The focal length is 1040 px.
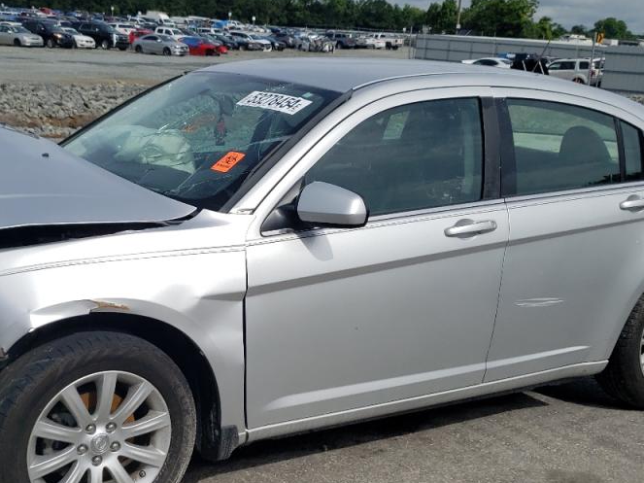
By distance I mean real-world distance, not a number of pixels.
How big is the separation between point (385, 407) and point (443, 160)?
109cm

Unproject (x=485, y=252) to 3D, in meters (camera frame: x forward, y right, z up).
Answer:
(4.49, 0.69, -0.05)

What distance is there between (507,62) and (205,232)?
3804cm

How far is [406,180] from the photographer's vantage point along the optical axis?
440cm

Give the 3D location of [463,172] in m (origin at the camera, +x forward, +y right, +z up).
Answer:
(4.58, 0.61, 0.30)

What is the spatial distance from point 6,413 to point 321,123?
171 cm

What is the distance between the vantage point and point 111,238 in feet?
11.7

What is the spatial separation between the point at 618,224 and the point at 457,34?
56.9 meters

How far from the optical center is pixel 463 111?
4.65 m

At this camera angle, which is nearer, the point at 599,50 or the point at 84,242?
the point at 84,242

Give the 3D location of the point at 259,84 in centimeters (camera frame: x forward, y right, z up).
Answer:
(471, -28, 71)

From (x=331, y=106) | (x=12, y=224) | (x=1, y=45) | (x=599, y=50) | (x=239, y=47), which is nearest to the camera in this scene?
(x=12, y=224)

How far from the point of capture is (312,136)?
4155 millimetres

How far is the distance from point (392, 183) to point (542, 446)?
4.98 ft

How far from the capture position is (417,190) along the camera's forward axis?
14.5ft

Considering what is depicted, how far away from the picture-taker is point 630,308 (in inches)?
203

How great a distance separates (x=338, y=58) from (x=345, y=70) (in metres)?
0.66

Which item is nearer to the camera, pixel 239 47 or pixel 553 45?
pixel 553 45

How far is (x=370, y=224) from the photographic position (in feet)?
13.7

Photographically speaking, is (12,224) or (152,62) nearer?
(12,224)

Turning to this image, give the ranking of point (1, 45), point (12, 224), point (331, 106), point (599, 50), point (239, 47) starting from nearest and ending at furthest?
point (12, 224)
point (331, 106)
point (599, 50)
point (1, 45)
point (239, 47)

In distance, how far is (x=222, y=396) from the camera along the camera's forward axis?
3.86 m

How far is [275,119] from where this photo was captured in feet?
14.2
